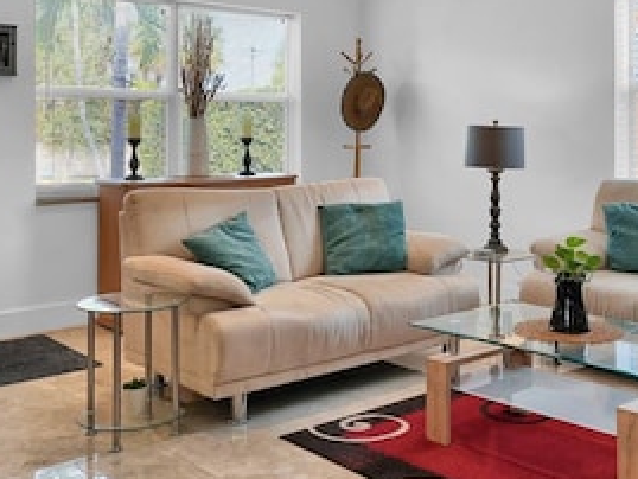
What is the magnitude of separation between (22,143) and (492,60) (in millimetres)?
3050

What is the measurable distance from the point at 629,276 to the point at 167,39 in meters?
3.44

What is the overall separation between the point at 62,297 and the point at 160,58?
1677mm

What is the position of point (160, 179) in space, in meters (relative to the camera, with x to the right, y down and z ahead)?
(-1.01, -0.40, 5.69)

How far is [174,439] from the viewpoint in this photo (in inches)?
140

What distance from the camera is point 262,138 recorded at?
6.44 metres

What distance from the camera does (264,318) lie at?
3705 millimetres

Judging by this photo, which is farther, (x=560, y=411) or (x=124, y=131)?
(x=124, y=131)

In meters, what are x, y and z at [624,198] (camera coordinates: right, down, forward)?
(1.73, -0.23, 4.71)

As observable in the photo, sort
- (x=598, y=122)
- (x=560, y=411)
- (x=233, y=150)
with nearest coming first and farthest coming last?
(x=560, y=411) < (x=598, y=122) < (x=233, y=150)

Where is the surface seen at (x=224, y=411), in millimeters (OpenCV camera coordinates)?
(-394, 729, 3881)

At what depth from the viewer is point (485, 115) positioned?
589cm

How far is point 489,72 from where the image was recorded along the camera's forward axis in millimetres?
5815

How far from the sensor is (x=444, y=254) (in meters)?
4.55

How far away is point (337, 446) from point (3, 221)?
287cm

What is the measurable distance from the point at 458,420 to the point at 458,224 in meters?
2.68

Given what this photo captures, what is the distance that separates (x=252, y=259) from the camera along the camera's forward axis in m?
4.09

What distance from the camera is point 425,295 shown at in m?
4.24

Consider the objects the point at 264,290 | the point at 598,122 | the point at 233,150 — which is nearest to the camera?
the point at 264,290

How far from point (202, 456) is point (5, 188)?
8.71 ft

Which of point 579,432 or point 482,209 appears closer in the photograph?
point 579,432

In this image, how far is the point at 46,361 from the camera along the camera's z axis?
4.83 m

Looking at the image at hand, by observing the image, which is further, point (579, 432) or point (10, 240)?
point (10, 240)
